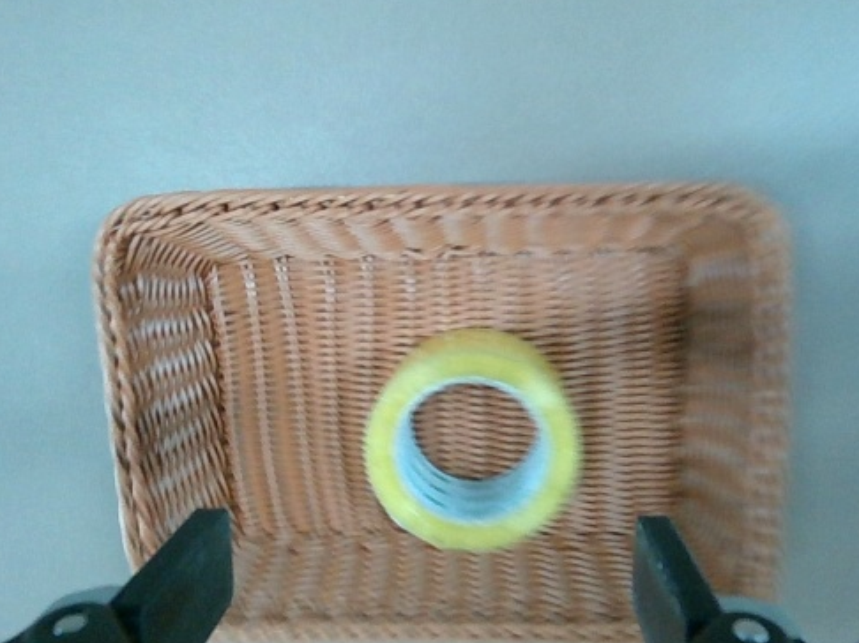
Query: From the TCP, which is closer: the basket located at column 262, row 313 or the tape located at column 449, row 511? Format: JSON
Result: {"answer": "tape"}
